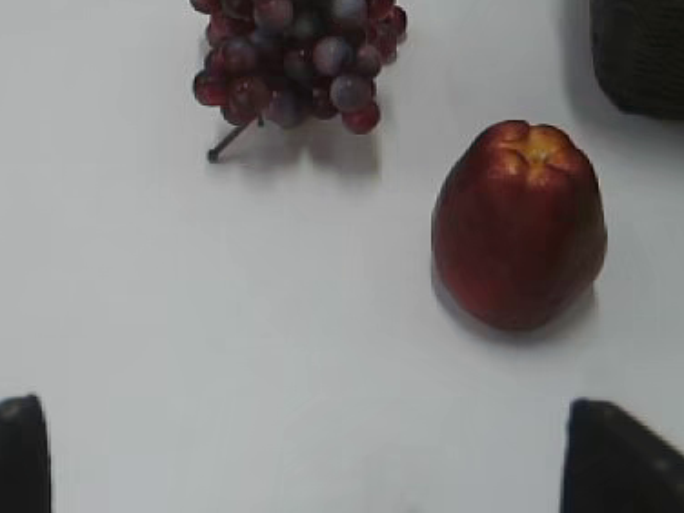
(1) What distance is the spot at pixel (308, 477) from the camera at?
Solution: 348mm
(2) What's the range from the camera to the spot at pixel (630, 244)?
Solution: 424mm
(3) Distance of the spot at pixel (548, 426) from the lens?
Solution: 368mm
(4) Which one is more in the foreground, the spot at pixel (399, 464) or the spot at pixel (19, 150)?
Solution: the spot at pixel (399, 464)
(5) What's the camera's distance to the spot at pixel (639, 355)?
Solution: 391mm
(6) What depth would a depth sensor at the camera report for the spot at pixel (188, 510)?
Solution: 337mm
